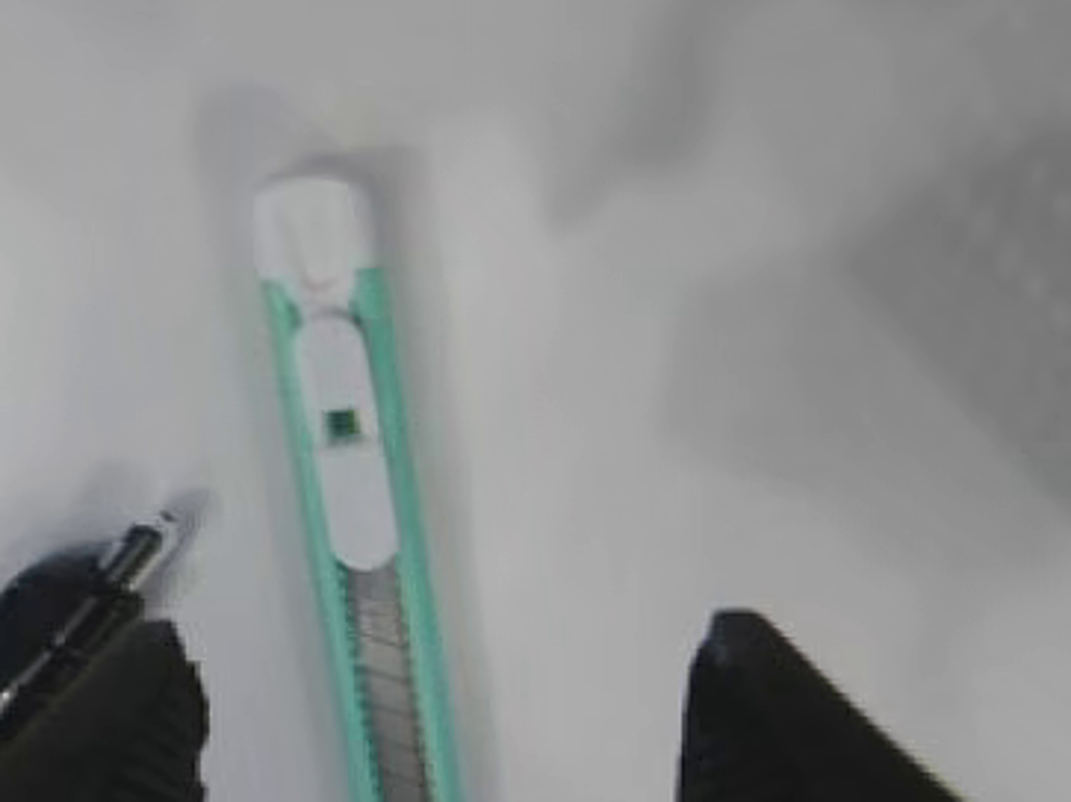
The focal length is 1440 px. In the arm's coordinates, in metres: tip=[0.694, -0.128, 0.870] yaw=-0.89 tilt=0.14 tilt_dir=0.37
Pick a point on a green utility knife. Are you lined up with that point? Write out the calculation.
Green utility knife: at (328, 305)
Spot straight below the gripper: (403, 402)
Gap right in the image ≈ -0.009 m
Gap up in the image ≈ 0.013 m
Image right, in the arm's axes = (cos(yaw), sin(yaw)) = (cos(-0.89), sin(-0.89)) = (0.629, -0.777)
Image up, in the arm's axes = (-sin(yaw), cos(yaw)) = (0.777, 0.629)
Move = gap right × image right + gap up × image up = -0.009 × (0.629, -0.777) + 0.013 × (0.777, 0.629) = (0.004, 0.015) m
Goal = tip + move = (0.694, -0.128) + (0.004, 0.015) = (0.698, -0.113) m
Length of the move = √(0.004² + 0.015²) = 0.016 m
Lined up (within 0.02 m)? 0.016 < 0.02, so yes
